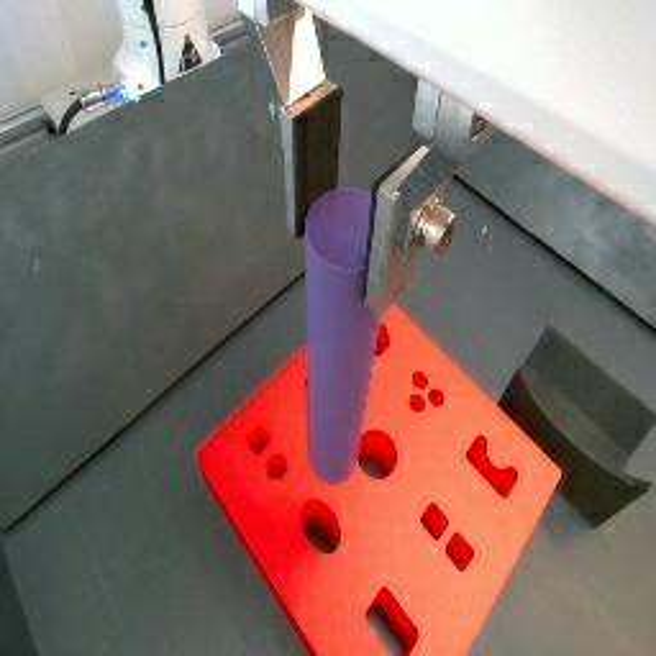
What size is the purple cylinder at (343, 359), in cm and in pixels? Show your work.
True span ≈ 14.3 cm
Opposite edges: (339, 191), (347, 475)
Apparent span = √((347 - 339)² + (475 - 191)²) = 284 px
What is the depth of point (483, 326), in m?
0.48
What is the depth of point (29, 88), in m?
0.63
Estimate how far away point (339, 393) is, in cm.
19.4
